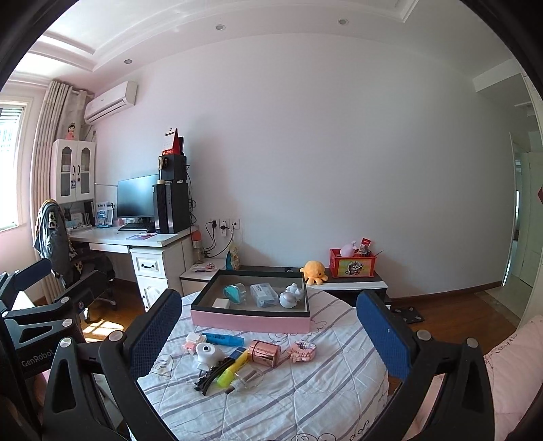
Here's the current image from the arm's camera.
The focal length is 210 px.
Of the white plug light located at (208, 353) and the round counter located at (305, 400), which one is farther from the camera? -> the white plug light
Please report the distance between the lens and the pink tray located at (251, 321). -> 446 mm
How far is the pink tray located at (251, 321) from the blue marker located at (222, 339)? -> 80 mm
